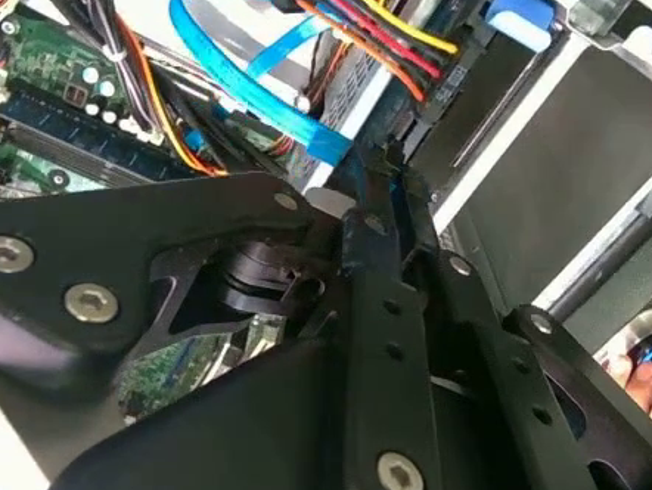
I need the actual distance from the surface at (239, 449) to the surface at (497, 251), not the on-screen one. Roughly 21.4 cm.
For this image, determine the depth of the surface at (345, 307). The camera is 8.9 cm from the surface at (345, 307).
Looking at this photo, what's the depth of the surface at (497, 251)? Close to 26.1 cm.
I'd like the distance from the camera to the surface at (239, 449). It's about 6.6 cm away.
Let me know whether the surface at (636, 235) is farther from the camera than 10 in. no
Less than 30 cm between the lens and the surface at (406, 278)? yes
